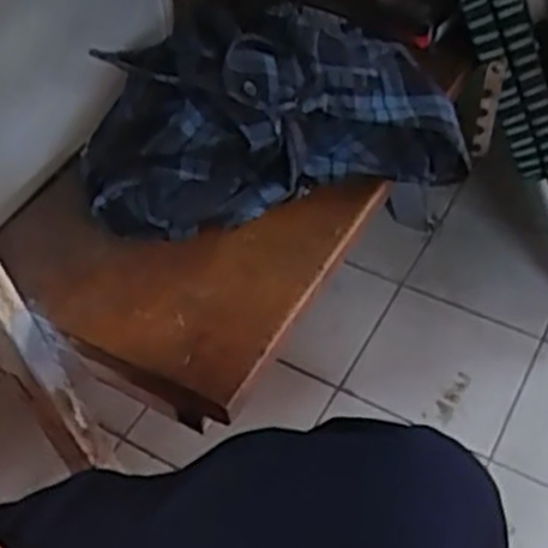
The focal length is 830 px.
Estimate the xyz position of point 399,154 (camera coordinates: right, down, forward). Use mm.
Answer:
(109, -104, 720)

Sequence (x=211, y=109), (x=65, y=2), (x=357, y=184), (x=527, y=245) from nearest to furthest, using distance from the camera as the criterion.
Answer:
1. (x=211, y=109)
2. (x=357, y=184)
3. (x=65, y=2)
4. (x=527, y=245)

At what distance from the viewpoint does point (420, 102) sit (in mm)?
730

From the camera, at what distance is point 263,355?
2.040ft

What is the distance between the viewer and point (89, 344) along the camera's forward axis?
64.1 centimetres

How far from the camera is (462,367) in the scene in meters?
1.15

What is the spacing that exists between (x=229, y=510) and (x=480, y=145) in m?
0.62

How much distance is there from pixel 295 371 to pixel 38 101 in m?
0.53

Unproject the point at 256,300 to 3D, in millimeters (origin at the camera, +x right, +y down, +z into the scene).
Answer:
(-14, 21, 652)

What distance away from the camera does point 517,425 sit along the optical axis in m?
1.08

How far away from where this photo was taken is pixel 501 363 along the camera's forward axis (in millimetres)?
1147

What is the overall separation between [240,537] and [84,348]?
0.917ft

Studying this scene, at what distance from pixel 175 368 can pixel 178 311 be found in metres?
0.06

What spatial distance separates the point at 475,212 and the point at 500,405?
12.36 inches

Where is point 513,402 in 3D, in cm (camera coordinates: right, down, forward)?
(31.0, 16.5, 110.5)

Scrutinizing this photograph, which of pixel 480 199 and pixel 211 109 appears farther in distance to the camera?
pixel 480 199

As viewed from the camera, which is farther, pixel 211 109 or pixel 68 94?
pixel 68 94

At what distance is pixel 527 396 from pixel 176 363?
0.64 meters

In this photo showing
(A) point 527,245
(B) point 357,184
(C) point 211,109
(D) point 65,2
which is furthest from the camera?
(A) point 527,245

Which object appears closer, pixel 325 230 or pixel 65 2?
pixel 325 230

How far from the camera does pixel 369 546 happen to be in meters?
0.41

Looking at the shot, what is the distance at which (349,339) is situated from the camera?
1165 millimetres

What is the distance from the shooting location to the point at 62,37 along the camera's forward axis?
113.0 centimetres
